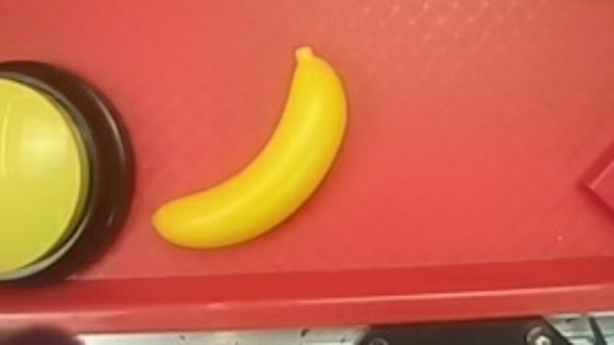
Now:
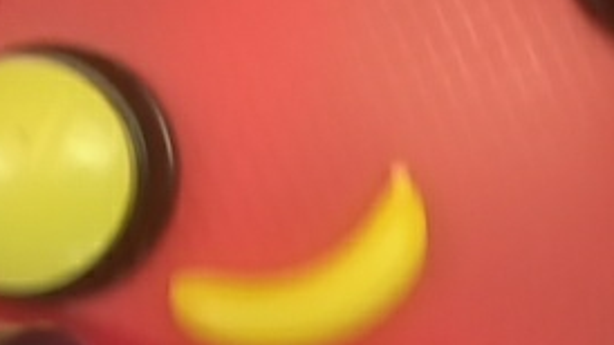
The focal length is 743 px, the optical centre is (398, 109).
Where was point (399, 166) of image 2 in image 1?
[305, 51]
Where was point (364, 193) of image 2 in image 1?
[287, 84]
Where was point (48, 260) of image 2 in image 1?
[40, 234]
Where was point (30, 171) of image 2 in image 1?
out of view
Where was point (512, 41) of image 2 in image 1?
out of view
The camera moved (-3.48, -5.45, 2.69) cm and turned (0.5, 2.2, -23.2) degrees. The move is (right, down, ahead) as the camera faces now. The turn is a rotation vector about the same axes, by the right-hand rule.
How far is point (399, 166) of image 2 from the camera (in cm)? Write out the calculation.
In image 1: (305, 51)
Lens distortion: small
With the camera's turn undone = (305, 51) rotated by (-0.5, -2.2, 23.2) degrees = (306, 19)
Shift in y = 19 - 166 = -147 px
Pixels from centre = 19 - 109 = -90 px
Depth = (focal length * move down - pixels from centre * move ahead) / shift = (743 * (-5.45) - (-90) * 2.69) / (-147) = (-4049.35 - (-242.1)) / (-147) = -3807.25 / (-147) = 25.9 cm
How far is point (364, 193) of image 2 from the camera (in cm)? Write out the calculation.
In image 1: (287, 84)
Lens distortion: small
With the camera's turn undone = (287, 84) rotated by (-0.5, -2.2, 23.2) degrees = (276, 43)
Shift in y = 43 - 193 = -150 px
Pixels from centre = 43 - 109 = -66 px
Depth = (focal length * move down - pixels from centre * move ahead) / shift = (743 * (-5.45) - (-66) * 2.69) / (-150) = (-4049.35 - (-177.54)) / (-150) = -3871.81 / (-150) = 25.8 cm
